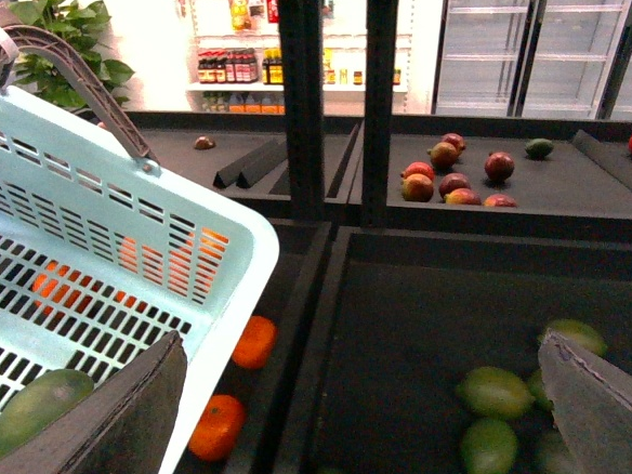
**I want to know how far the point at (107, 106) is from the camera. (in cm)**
30.7 centimeters.

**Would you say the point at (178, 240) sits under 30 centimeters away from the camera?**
No.

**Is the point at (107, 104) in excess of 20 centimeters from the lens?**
Yes.

